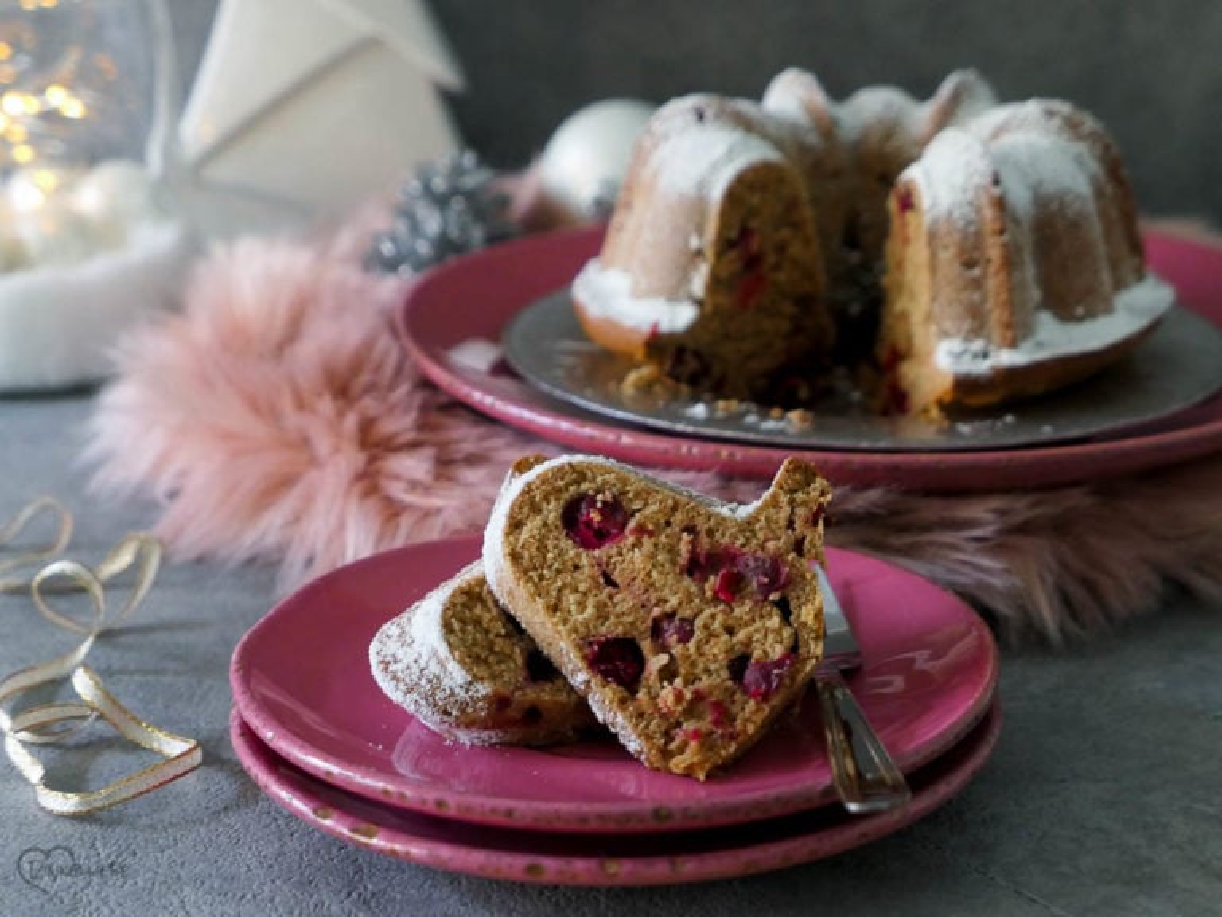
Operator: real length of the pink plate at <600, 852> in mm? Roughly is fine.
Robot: roughly 178 mm
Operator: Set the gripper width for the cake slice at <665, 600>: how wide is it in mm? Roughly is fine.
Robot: roughly 84 mm
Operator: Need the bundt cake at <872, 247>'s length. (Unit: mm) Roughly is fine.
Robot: roughly 200 mm
